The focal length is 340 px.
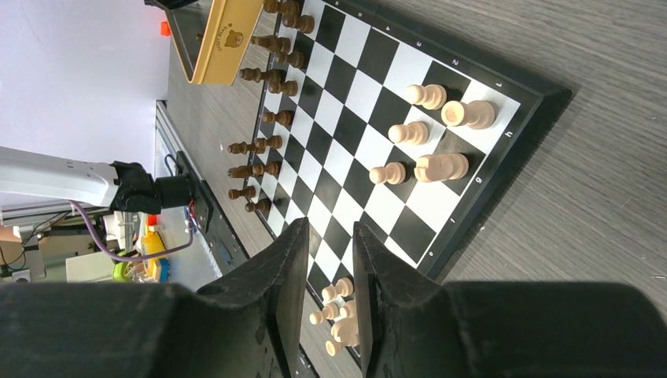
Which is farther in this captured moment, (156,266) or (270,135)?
(156,266)

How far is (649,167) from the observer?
156mm

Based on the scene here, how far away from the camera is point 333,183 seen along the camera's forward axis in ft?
1.027

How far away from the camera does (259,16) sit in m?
0.409

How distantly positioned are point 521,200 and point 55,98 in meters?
0.915

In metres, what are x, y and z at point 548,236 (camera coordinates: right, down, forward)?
(0.122, 0.027, 0.193)

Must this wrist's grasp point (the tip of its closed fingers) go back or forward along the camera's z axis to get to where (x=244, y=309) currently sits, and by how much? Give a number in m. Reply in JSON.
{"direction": "back", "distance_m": 0.098}

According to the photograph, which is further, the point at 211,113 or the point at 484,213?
the point at 211,113

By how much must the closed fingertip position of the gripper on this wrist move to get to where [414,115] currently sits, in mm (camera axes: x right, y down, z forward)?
(58, -68, 85)

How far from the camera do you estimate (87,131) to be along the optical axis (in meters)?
0.808

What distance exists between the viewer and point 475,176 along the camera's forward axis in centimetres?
20.6

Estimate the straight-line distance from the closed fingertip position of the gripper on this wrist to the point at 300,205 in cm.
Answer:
21.6

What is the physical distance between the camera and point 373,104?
263 millimetres

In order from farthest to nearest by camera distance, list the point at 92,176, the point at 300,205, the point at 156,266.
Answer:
the point at 156,266 → the point at 92,176 → the point at 300,205

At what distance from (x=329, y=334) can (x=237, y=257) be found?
240 millimetres

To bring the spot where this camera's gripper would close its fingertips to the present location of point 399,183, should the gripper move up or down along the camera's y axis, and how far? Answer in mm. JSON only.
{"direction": "up", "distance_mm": 22}

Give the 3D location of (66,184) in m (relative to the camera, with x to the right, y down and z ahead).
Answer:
(-0.416, -0.008, 0.520)

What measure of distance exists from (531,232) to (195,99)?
0.601m

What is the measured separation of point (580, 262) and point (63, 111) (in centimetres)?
96.3

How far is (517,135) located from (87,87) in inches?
34.90

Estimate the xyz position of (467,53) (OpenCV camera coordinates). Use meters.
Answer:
(0.079, -0.081, 0.202)

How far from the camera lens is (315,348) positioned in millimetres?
407

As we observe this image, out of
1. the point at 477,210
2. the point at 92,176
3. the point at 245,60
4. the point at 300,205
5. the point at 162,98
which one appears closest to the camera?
the point at 477,210

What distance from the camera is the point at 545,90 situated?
173 millimetres

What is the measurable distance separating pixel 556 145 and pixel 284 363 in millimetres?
179

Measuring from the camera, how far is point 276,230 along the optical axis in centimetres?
41.0

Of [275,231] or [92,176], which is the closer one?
[275,231]
